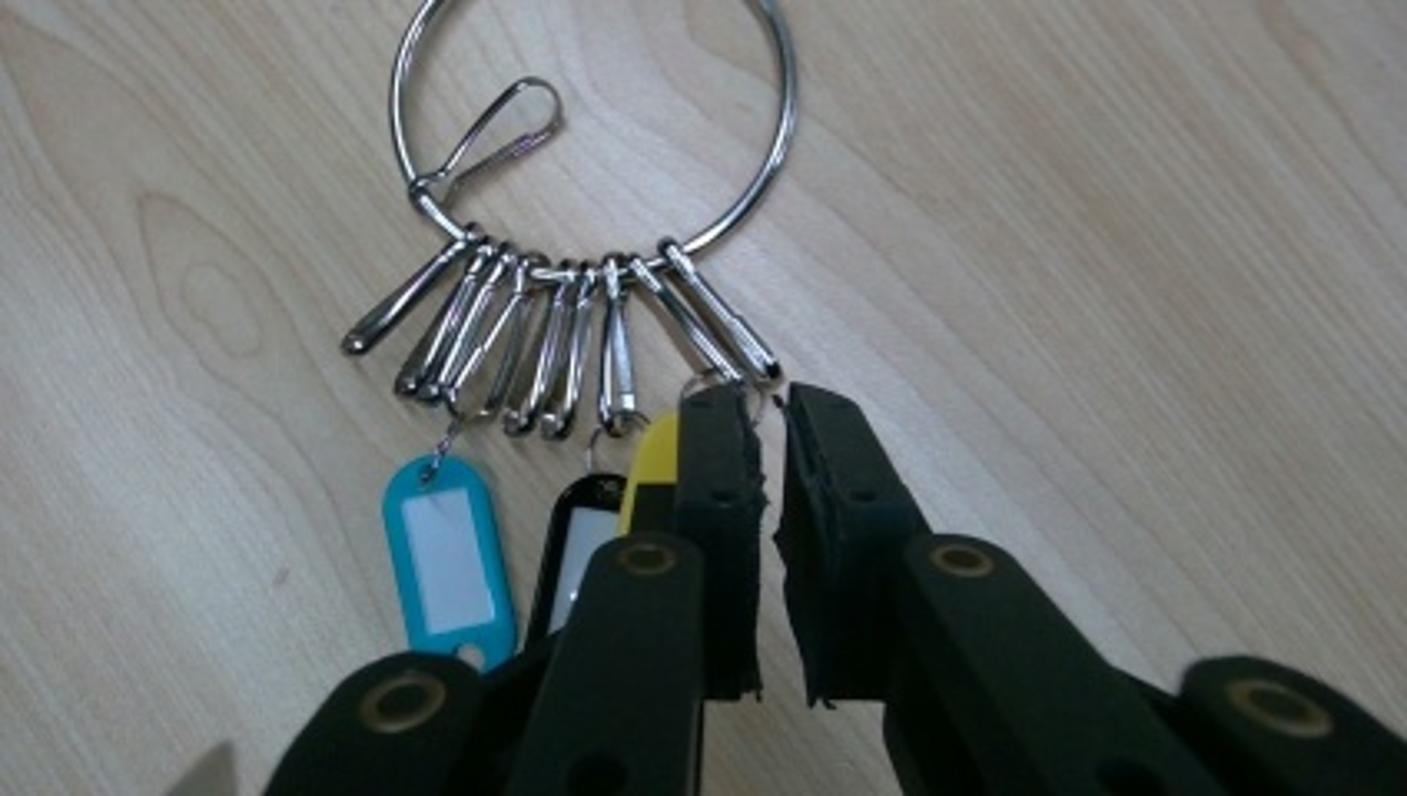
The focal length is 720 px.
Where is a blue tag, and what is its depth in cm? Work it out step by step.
Location: (443, 529)
Opposite edges: (395, 575), (499, 554)
Span in the image = sqrt((499 - 395)^2 + (575 - 554)^2) = 106 px
Actual span: about 2.1 cm
Distance = focal length * actual span / span in the image = 720 * 2.1 / 106 = 14.3 cm
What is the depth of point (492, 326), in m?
0.15
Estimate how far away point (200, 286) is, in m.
0.15
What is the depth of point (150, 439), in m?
0.15
